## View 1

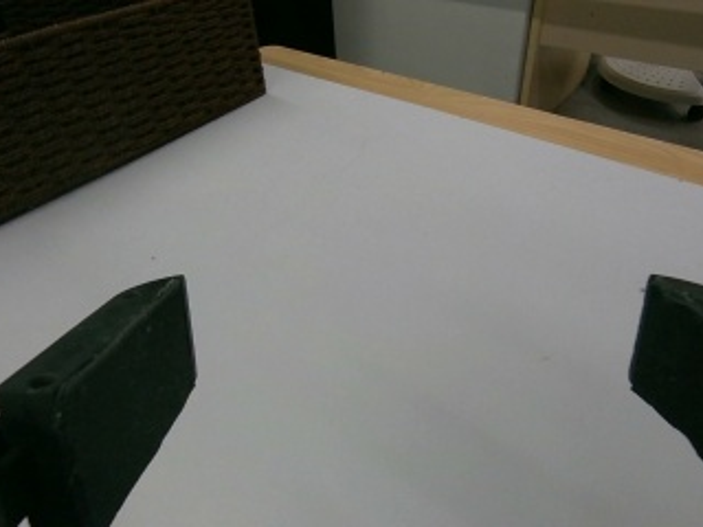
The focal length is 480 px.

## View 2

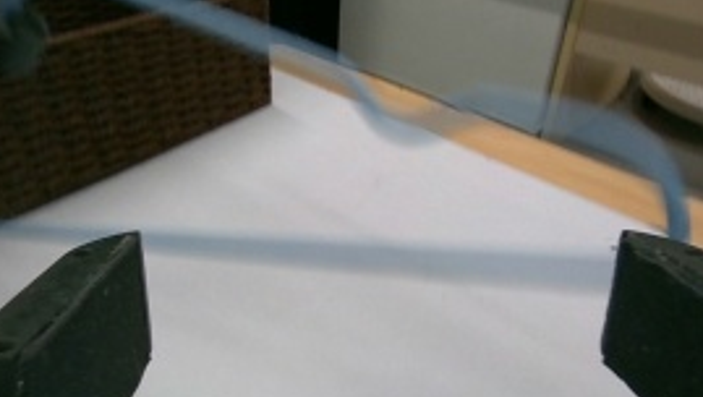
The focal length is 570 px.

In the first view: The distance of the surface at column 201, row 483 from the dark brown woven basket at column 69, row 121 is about 33 cm.
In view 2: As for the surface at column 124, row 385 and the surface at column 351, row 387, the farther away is the surface at column 351, row 387.
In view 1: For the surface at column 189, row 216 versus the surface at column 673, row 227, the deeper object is the surface at column 189, row 216.
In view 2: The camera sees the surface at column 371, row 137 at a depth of 54 cm.
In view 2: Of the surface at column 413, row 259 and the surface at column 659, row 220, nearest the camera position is the surface at column 413, row 259.
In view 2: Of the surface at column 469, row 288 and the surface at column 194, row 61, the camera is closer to the surface at column 469, row 288.
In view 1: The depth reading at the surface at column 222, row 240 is 36 cm.
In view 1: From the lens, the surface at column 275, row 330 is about 29 cm away.
